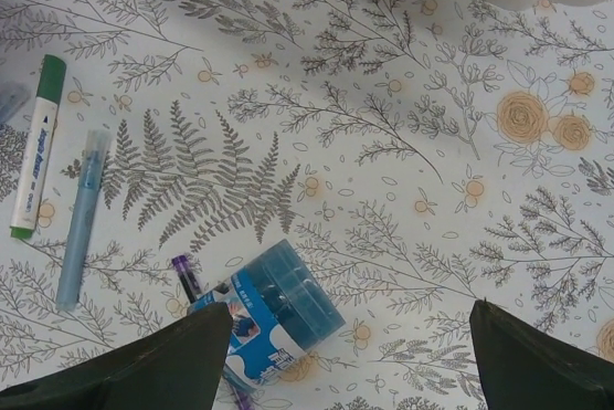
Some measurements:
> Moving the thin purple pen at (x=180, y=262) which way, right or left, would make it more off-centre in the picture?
left
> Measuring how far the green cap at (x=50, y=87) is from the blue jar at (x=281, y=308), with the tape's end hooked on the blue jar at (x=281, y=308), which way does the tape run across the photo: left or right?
left
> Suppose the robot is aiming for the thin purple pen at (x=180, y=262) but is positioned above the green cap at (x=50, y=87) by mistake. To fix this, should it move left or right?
right
